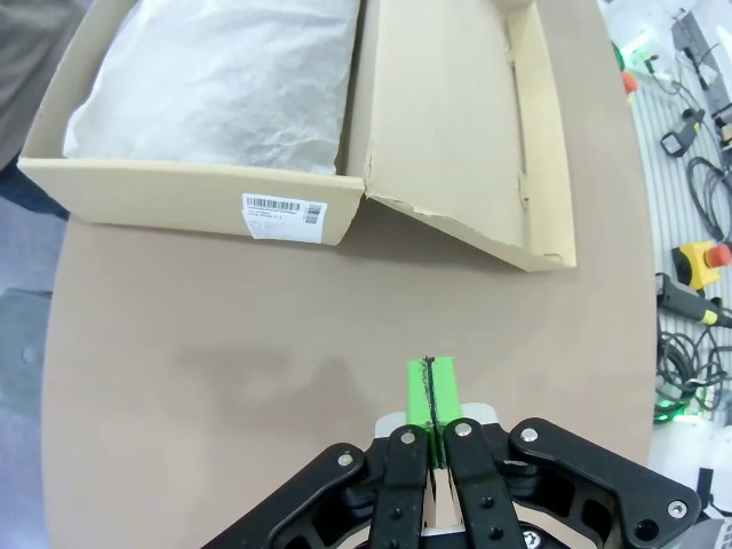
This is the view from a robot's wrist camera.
> Depth-wise, the red stop button at (700, 257) or the point at (280, 324): which comes first?
point at (280, 324)
> Depth-wise, the point at (400, 45) or the point at (184, 352): which comes first?
point at (400, 45)
> Depth-wise, the point at (188, 192) or the point at (402, 315): which comes first?
point at (188, 192)
> Depth-wise, the point at (674, 466) or the point at (102, 272): which comes first?
point at (102, 272)
